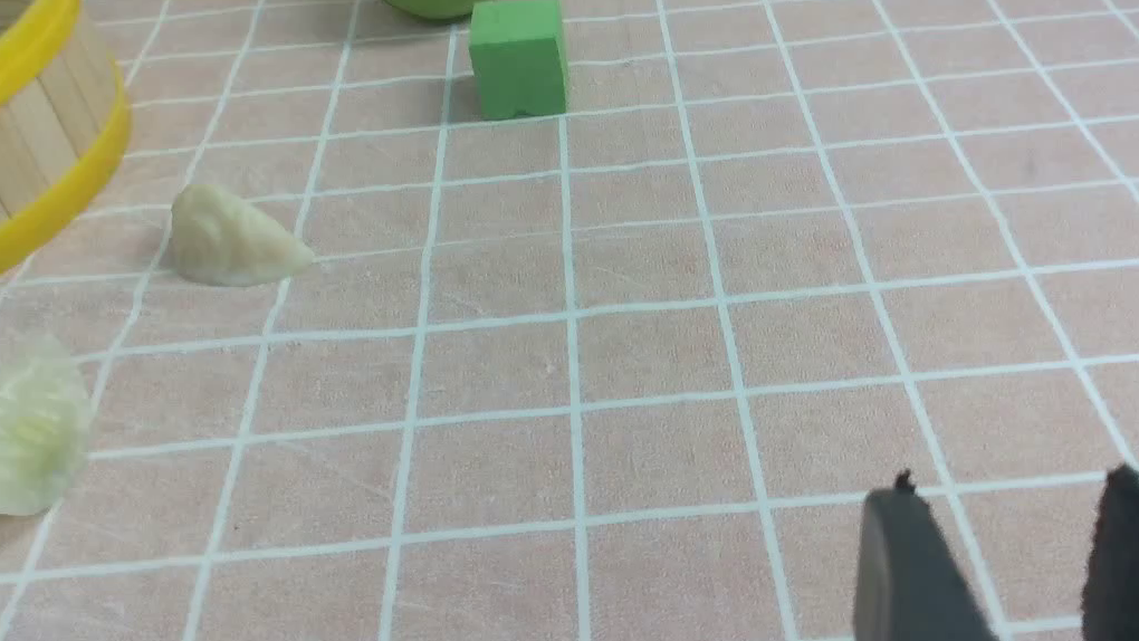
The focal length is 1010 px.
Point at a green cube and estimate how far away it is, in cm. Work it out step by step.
Position in the image: (516, 25)
Endpoints: (512, 0), (523, 115)
Size in the image = √((523 - 512)² + (115 - 0)²) = 116 px
Real size ≈ 4.5 cm
Distance = focal length · real size / size in the image = 1010 · 4.5 / 116 = 39.2 cm
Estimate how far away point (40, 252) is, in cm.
36.3
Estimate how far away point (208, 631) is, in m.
0.25
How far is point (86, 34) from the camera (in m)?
0.39
